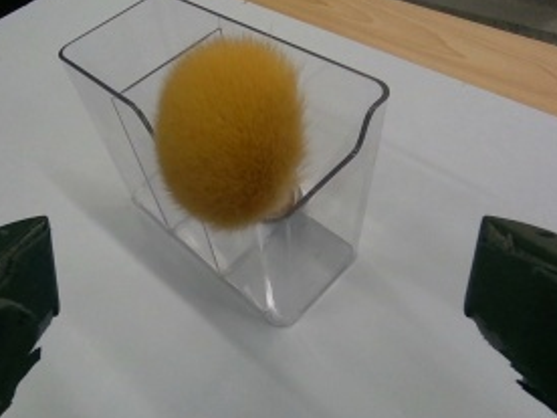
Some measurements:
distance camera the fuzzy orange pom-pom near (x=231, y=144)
3 in.
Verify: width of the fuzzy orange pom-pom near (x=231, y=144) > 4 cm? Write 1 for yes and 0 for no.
0
